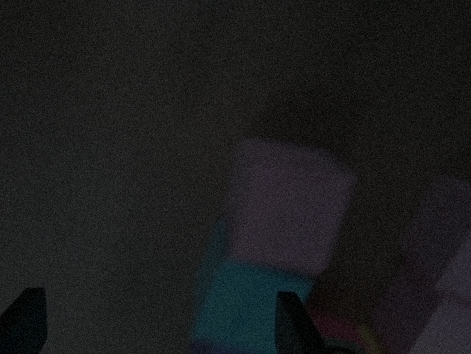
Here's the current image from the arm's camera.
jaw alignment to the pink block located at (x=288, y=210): right: 70 mm and up: 30 mm
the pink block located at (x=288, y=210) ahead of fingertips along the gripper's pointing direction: 66 mm
